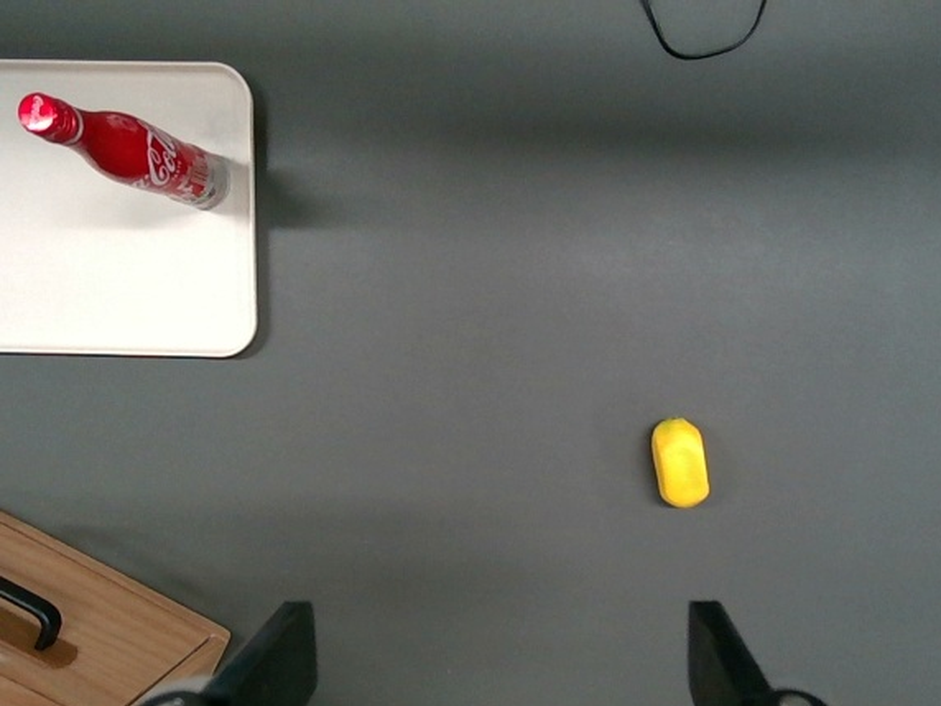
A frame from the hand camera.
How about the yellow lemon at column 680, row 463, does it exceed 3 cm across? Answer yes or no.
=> yes
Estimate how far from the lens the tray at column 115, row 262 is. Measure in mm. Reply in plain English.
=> The tray at column 115, row 262 is at a depth of 599 mm.
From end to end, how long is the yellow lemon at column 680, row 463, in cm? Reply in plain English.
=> The span of the yellow lemon at column 680, row 463 along its longest direction is 8.1 cm.
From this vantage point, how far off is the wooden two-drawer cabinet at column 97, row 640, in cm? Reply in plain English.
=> The wooden two-drawer cabinet at column 97, row 640 has a depth from the camera of 53.5 cm.
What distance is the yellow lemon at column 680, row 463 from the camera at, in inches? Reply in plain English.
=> Seen from the camera, the yellow lemon at column 680, row 463 lies at a depth of 21.8 in.
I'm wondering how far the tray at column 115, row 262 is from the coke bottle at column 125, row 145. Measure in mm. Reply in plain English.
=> The Euclidean distance from the coke bottle at column 125, row 145 to the tray at column 115, row 262 measures 184 mm.
